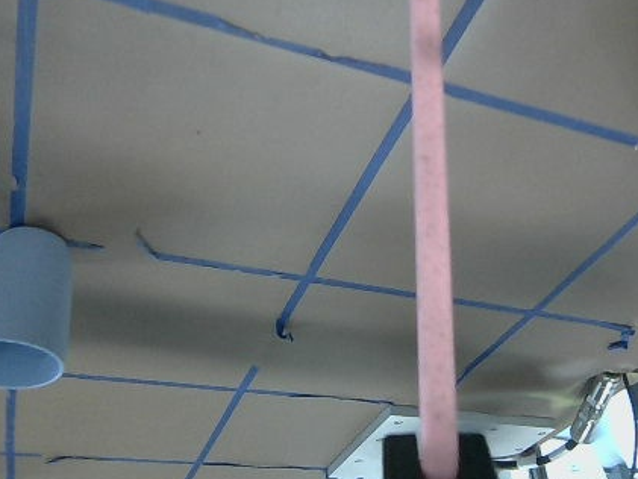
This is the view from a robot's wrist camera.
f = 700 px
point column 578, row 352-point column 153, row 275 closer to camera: Point column 153, row 275
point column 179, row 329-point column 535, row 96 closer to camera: Point column 535, row 96
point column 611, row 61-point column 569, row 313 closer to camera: Point column 611, row 61
